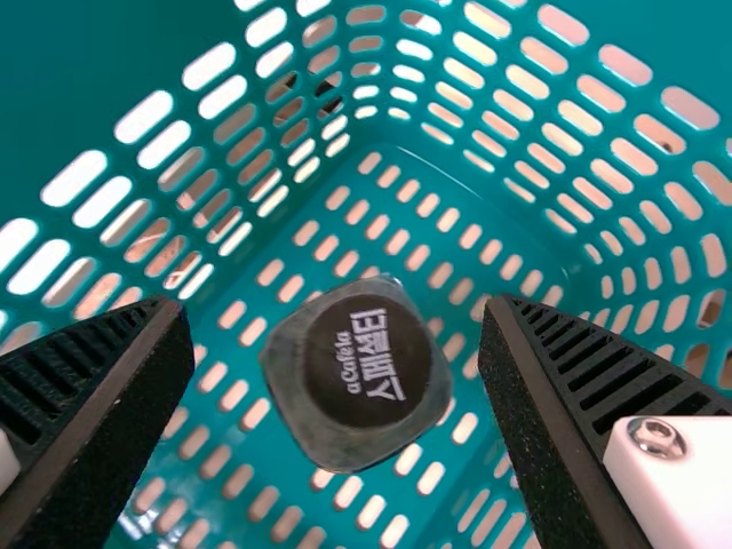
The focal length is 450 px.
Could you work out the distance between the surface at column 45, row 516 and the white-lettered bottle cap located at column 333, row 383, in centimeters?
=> 7 cm
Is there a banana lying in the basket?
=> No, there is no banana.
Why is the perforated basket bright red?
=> The perforated basket is teal, not bright red.
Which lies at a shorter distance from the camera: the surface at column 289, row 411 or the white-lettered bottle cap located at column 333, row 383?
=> The white-lettered bottle cap located at column 333, row 383
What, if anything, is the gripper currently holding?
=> The gripper does not appear to be holding anything, as its jaws are open.
